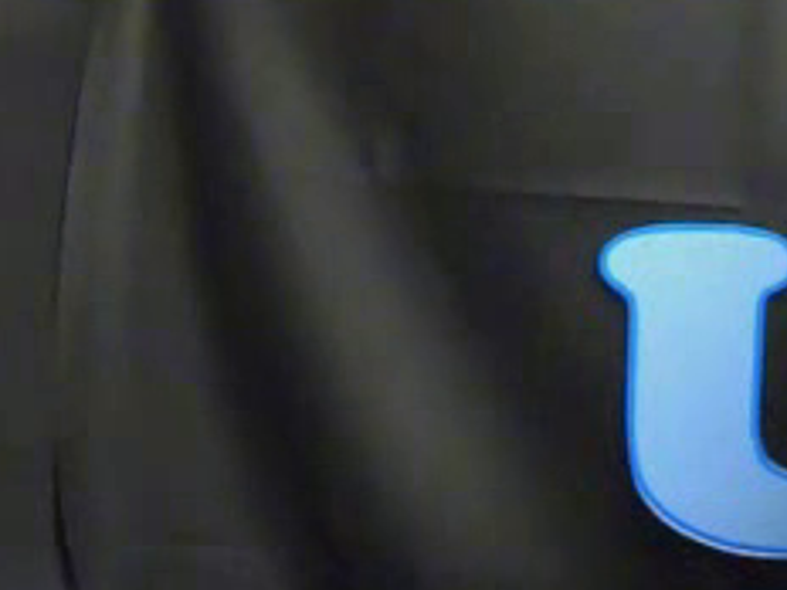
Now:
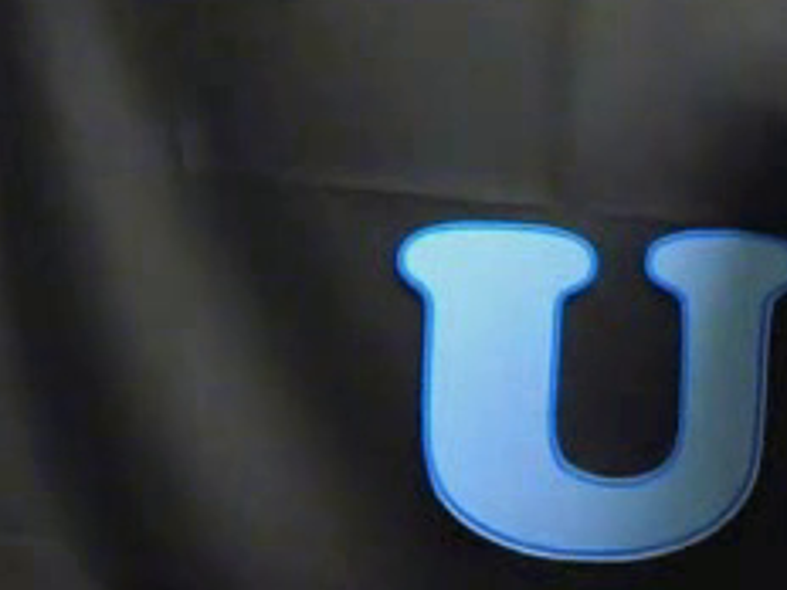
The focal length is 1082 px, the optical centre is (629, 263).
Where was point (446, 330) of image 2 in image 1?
[648, 332]
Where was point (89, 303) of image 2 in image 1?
[290, 313]
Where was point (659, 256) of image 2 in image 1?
out of view
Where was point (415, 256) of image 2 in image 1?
[616, 259]
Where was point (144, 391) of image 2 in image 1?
[347, 399]
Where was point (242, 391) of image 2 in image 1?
[446, 397]
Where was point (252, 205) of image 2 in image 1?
[452, 212]
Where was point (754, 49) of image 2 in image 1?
out of view
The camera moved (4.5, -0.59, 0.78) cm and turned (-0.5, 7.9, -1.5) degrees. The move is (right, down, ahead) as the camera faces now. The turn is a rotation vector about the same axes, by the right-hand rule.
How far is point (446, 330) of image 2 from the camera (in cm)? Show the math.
Match in image 1: (648, 332)
Lens distortion: too large to triangulate
Estimated depth ≈ 88.9 cm
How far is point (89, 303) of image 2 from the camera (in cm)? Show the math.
Match in image 1: (290, 313)
Lens distortion: too large to triangulate
Estimated depth ≈ 82.2 cm
